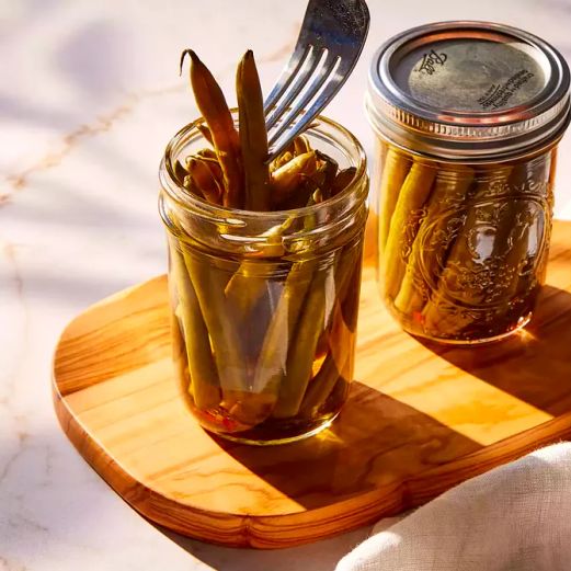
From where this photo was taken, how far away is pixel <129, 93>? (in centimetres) It's about 92cm away.
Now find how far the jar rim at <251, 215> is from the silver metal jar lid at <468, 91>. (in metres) Somewhere around 0.11m.
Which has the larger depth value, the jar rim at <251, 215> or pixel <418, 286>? Pixel <418, 286> is the farther one.
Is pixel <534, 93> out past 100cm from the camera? Nope.
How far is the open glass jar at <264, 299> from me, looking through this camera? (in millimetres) Looks like 647mm.
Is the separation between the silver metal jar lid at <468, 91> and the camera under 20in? Nope.
